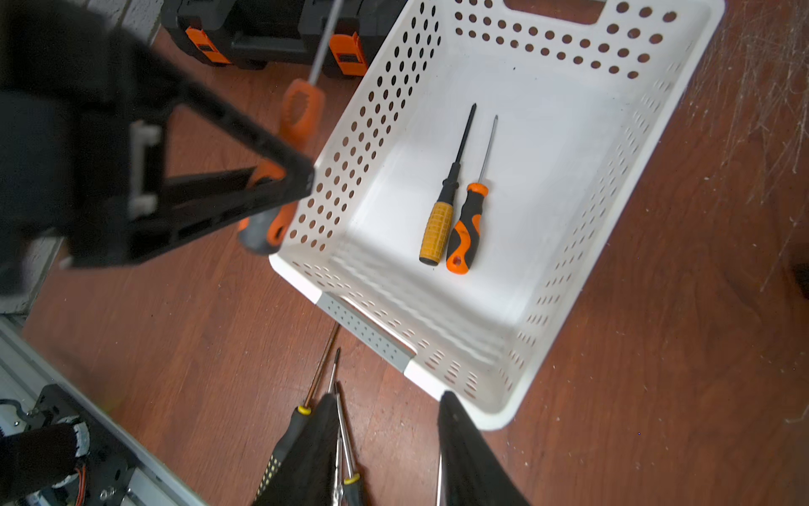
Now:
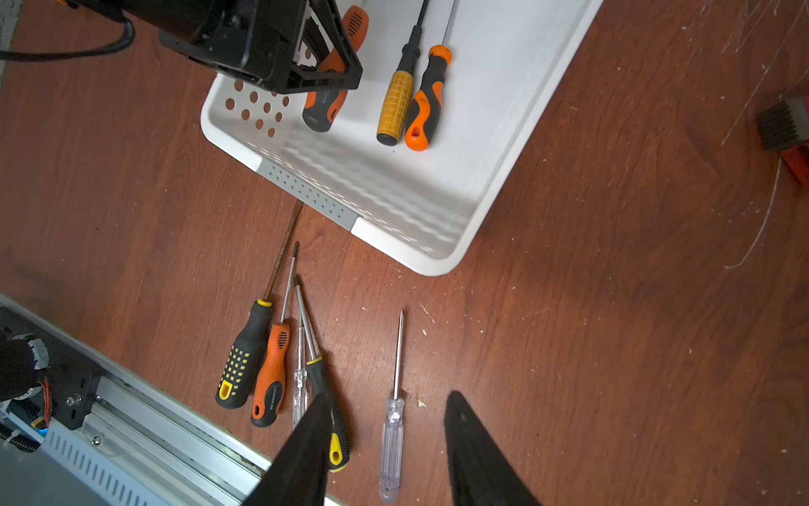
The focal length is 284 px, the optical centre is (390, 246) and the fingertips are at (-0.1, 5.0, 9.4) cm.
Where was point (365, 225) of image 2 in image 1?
[418, 369]
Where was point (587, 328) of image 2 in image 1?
[641, 473]
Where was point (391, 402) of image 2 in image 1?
out of view
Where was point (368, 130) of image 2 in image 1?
[410, 248]
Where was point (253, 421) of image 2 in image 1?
out of view
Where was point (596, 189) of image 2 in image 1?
[636, 324]
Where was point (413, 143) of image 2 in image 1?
[454, 269]
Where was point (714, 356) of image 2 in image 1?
out of view
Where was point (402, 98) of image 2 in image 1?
[443, 226]
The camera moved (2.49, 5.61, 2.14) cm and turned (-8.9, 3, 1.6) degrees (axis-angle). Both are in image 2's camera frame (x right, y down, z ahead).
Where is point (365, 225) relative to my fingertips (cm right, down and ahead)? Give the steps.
In image 1: (418, 369)
Lens distortion: small, but non-square pixels can throw off triangulation
Estimated depth ≈ 16.8 cm
Right of the camera = (x - centre x) * depth / focal length = (365 - 390) * 16.8 / 284 = -1.5 cm
Down from the camera = (y - centre y) * depth / focal length = (225 - 246) * 16.8 / 284 = -1.2 cm
Offset = (right, down, depth) - fingertips = (-1.5, -1.2, 16.8) - (-0.1, 5.0, 9.4) = (-1.4, -6.2, 7.4) cm
Between the fingers? no
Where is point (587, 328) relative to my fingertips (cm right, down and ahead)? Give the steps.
In image 1: (641, 473)
Lens distortion: small, but non-square pixels can throw off triangulation
Estimated depth ≈ 21.1 cm
Right of the camera ≈ 14.7 cm
Down from the camera ≈ 5.7 cm
Offset = (right, down, depth) - fingertips = (14.7, 5.7, 21.1) - (-0.1, 5.0, 9.4) = (14.8, 0.7, 11.7) cm
Between the fingers? no
